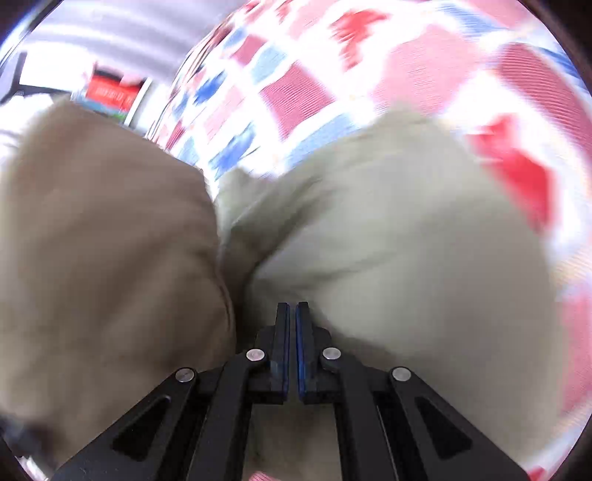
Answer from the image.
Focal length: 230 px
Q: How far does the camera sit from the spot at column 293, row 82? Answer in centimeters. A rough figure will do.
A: Roughly 27 centimeters.
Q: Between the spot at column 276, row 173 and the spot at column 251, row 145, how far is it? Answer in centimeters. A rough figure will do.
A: Roughly 9 centimeters.
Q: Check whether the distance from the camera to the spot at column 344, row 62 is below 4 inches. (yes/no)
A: No.
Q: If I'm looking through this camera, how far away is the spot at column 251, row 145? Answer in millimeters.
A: Roughly 309 millimeters.
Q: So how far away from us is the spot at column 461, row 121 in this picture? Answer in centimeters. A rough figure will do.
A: Roughly 11 centimeters.
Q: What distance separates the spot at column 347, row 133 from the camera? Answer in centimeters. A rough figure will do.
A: Roughly 20 centimeters.
